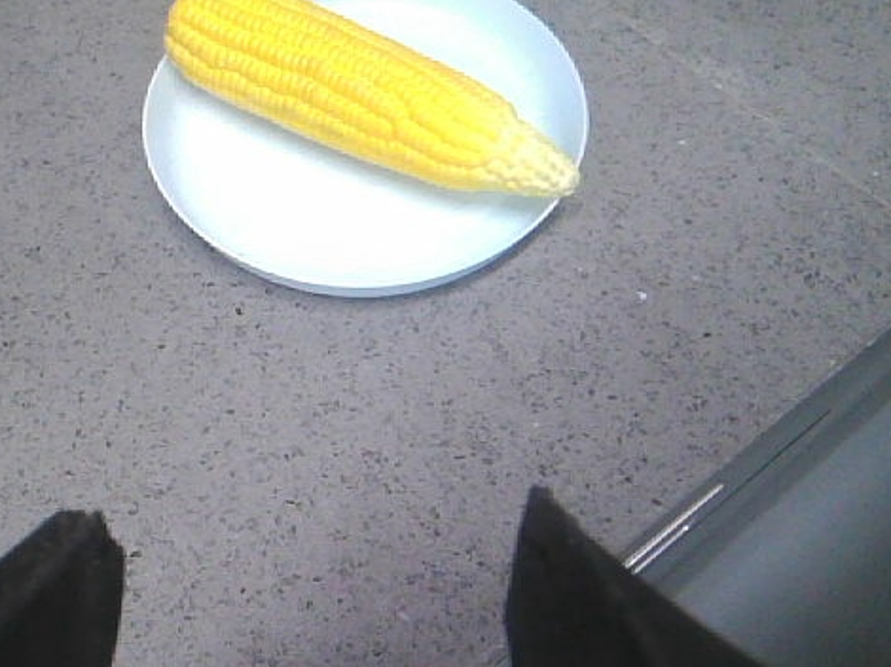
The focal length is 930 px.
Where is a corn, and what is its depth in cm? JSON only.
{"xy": [247, 40], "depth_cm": 37.1}
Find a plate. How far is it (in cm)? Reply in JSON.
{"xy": [309, 218], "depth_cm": 37.9}
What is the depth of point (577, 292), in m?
0.360
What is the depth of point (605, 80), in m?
0.416
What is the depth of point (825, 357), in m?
0.341
